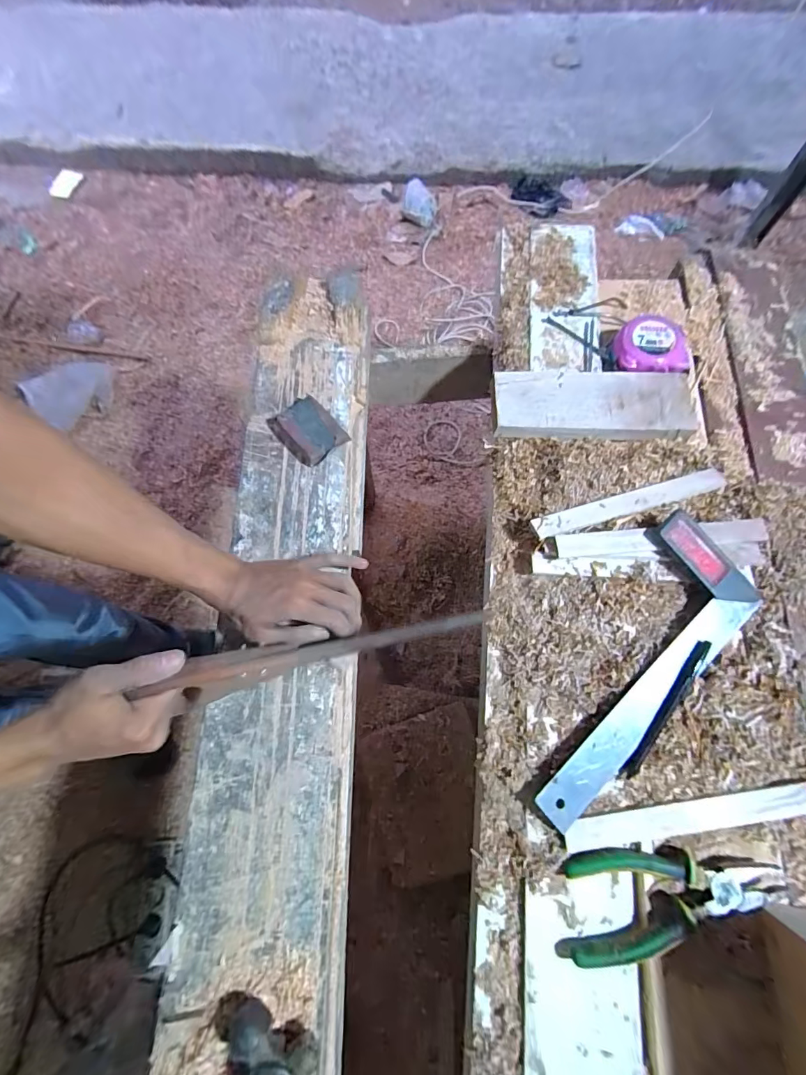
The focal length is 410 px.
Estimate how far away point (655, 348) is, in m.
0.496
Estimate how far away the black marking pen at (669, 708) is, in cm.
39.0
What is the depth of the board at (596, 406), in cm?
48.7
